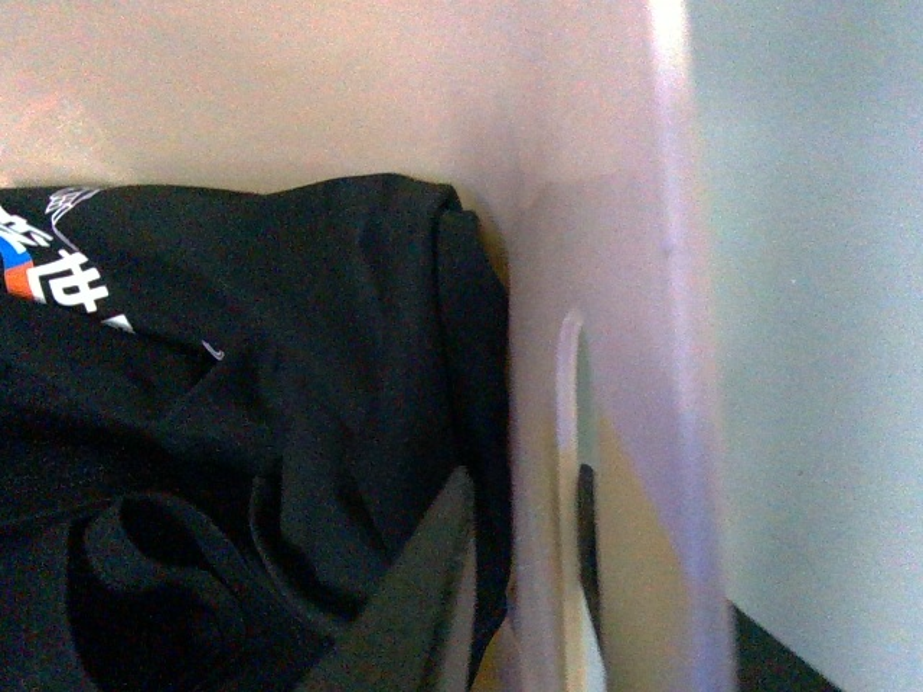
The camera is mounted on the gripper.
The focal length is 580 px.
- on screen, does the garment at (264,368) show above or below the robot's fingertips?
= Above.
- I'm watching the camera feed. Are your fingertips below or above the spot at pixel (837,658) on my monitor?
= Above.
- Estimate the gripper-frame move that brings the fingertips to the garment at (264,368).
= Left 75 millimetres, down 32 millimetres and forward 89 millimetres.
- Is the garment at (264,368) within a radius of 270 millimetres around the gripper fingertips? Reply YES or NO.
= YES.
